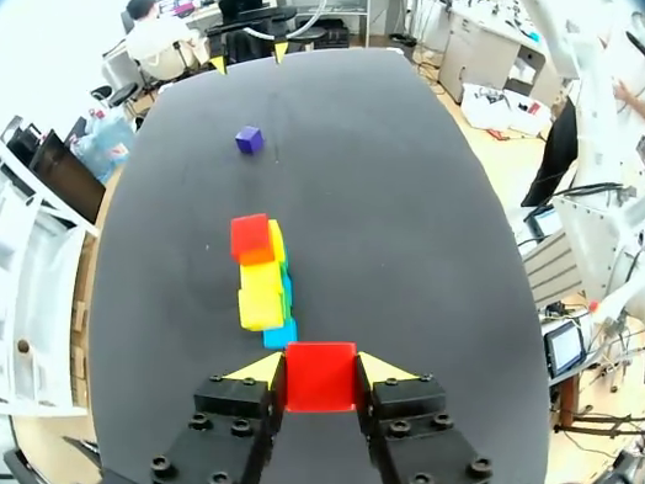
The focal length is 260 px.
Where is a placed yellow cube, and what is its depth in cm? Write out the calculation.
Pixel: (260, 304)
Endpoints: (258, 290), (263, 330)
Span in the image = √((263 − 258)² + (330 − 290)²) = 40 px
Actual span ≈ 3.4 cm
Distance = focal length × actual span ÷ span in the image = 260 × 3.4 ÷ 40 = 22.1 cm
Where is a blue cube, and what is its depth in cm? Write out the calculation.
Pixel: (276, 338)
Endpoints: (263, 345), (296, 330)
Span in the image = √((296 − 263)² + (345 − 330)²) = 36 px
Actual span ≈ 3.7 cm
Distance = focal length × actual span ÷ span in the image = 260 × 3.7 ÷ 36 = 26.7 cm
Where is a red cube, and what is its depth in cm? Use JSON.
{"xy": [320, 368], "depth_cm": 10.6}
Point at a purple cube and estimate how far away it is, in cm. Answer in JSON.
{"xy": [249, 138], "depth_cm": 36.0}
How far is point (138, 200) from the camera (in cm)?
37.1
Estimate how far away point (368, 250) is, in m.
0.315
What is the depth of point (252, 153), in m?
0.384
